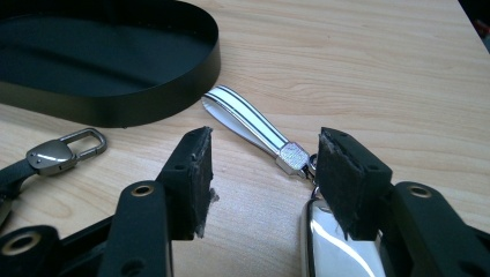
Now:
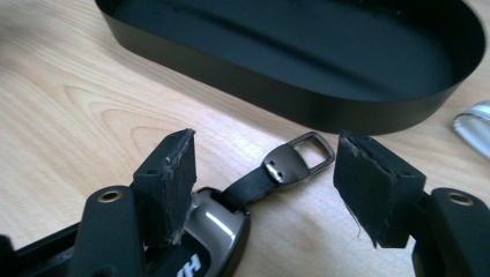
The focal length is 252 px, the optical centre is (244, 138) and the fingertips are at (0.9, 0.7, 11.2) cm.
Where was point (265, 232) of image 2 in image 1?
[29, 210]
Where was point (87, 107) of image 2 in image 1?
out of view
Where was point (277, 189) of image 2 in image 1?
[44, 175]
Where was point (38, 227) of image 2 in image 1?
out of view
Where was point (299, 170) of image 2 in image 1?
[63, 156]
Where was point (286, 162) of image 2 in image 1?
[49, 152]
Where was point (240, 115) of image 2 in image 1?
[40, 127]
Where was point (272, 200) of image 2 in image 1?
[42, 184]
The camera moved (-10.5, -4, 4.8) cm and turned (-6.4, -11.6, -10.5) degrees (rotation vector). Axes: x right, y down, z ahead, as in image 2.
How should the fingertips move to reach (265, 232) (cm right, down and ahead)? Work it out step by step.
In image 1: (29, 210)
Lens distortion: small
With the camera's turn undone = (29, 210) rotated by (6.4, 11.6, 10.5) degrees = (102, 143)
Parallax in x = 102 - 265 = -163 px
Pixels from centre = 102 - 244 = -142 px
Depth = (focal length × move right - pixels from centre × move ahead) / parallax = (252 × (-10.5) - (-142) × 4.8) / (-163) = (-2646 - (-681.6)) / (-163) = -1964.4 / (-163) = 12.1 cm
Right of the camera = (x - centre x) × depth / focal length = (265 - 244) × 12.1 / 252 = 1.0 cm
Down from the camera = (y - centre y) × depth / focal length = (232 - 138) × 12.1 / 252 = 4.5 cm
Offset = (right, down, depth) - fingertips = (1.0, 4.5, 12.1) - (0.9, 0.7, 11.2) = (0.1, 3.8, 0.9) cm
Would the fingertips close on that exact spot? no
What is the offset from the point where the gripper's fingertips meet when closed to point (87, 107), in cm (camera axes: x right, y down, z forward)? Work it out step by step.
In image 1: out of view, so can't triangulate
Depth ≈ 17.3 cm
Right of the camera = (x - centre x) × depth / focal length = (87 - 244) × 17.3 / 252 = -10.8 cm
Down from the camera = (y - centre y) × depth / focal length = (107 - 138) × 17.3 / 252 = -2.1 cm
Offset = (right, down, depth) - fingertips = (-10.8, -2.1, 17.3) - (0.9, 0.7, 11.2) = (-11.7, -2.8, 6.1) cm
Would the fingertips close on that exact spot? no
